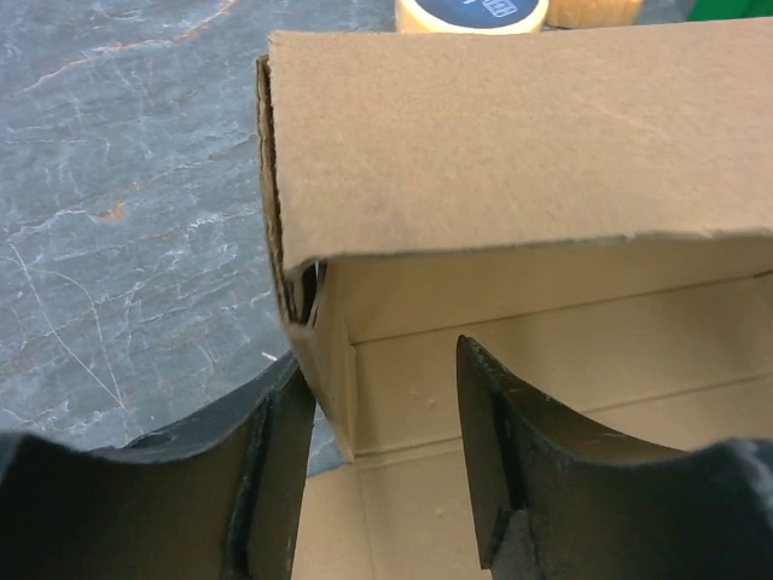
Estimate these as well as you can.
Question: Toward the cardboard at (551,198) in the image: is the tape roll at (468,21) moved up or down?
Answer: Down.

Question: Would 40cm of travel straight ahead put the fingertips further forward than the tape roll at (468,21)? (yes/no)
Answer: Yes.

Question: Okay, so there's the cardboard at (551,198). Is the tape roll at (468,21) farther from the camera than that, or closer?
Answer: Farther.

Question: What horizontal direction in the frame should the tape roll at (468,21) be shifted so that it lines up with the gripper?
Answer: Left.

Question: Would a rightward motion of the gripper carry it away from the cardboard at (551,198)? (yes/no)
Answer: No.

